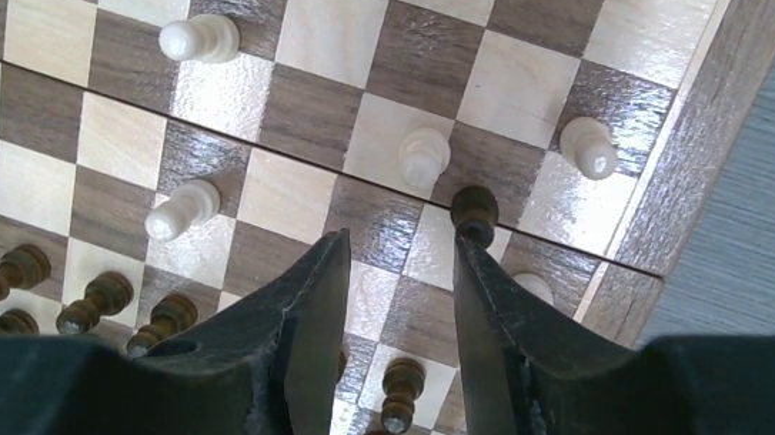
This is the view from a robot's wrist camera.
quick one: in the image, would the dark brown pawn at 24,267 go down or up to get to the pale pawn at 204,39?

up

to line up with the pale pawn at 204,39, should the gripper go left or right?

left

Name the horizontal side of the gripper, as seen in the picture, where the dark brown pawn at 24,267 is.

left

Can you tell me whether moving the gripper 0.9in forward would leave its fingertips short of the pale pawn at 204,39? (yes/no)

yes

